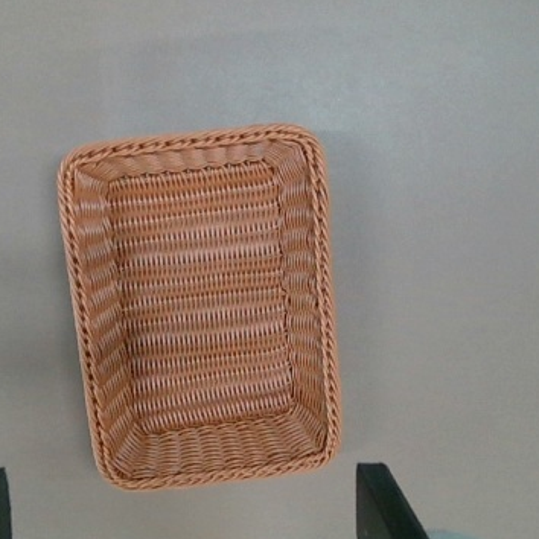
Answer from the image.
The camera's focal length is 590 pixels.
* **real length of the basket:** 0.340 m
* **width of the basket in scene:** 0.242 m
